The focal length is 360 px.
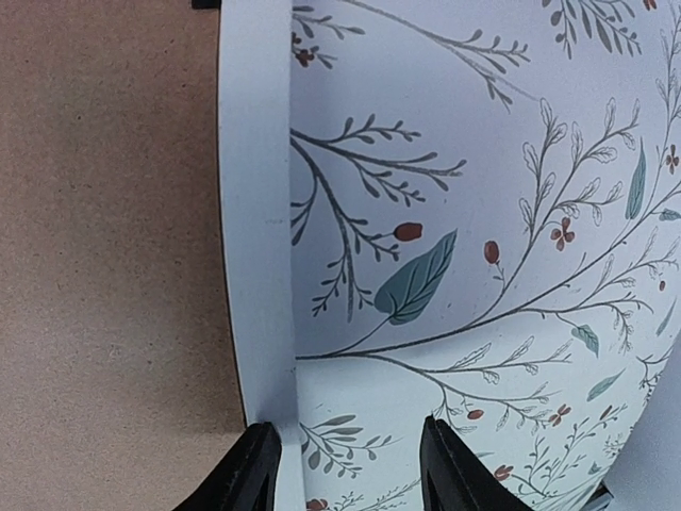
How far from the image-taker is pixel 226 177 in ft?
0.24

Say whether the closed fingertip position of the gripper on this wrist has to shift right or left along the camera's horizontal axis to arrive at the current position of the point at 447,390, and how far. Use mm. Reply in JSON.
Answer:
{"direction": "right", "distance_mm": 38}

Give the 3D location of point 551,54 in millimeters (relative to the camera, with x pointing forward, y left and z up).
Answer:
(93, -68, 65)

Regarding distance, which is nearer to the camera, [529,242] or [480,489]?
[480,489]

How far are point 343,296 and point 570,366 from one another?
119 mm

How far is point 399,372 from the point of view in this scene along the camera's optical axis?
0.12 m

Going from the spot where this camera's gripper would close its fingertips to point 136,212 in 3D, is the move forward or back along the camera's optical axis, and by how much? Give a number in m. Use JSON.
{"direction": "back", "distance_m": 0.019}

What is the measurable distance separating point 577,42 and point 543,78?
0.97 inches

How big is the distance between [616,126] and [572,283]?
0.214 ft

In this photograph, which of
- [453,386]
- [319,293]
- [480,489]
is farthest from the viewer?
[453,386]

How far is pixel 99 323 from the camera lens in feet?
0.26

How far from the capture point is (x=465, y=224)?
0.342 ft

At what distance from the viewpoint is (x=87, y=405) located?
0.281 ft

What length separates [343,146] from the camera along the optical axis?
0.296ft

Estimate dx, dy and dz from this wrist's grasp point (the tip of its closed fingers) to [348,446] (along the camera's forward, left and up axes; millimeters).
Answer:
(30, -1, -20)

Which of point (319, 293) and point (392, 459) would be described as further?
point (392, 459)

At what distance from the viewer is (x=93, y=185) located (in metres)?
0.07

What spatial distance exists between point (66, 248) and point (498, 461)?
198mm

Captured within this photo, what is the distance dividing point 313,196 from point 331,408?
0.232ft

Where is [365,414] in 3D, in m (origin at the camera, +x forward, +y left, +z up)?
(0.119, -0.008, -0.057)

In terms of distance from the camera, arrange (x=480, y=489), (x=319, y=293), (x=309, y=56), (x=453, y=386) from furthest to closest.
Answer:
(x=453, y=386) > (x=319, y=293) > (x=309, y=56) > (x=480, y=489)

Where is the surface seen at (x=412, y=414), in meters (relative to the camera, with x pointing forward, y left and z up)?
(0.125, -0.026, -0.060)

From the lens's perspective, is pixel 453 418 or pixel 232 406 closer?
pixel 232 406

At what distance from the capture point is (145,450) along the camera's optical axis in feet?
0.31

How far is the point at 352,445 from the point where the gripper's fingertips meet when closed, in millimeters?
36

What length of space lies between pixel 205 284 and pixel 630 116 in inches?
6.42

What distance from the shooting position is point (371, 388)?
0.12 metres
